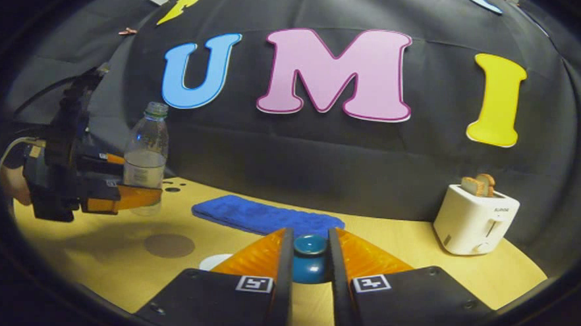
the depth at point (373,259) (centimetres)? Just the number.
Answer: 8.9
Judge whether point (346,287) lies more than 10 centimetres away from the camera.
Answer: nope
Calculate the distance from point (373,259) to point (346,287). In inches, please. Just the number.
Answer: 1.2
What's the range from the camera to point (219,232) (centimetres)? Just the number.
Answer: 38.5
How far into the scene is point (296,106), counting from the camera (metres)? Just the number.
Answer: 0.469
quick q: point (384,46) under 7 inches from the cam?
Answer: nope
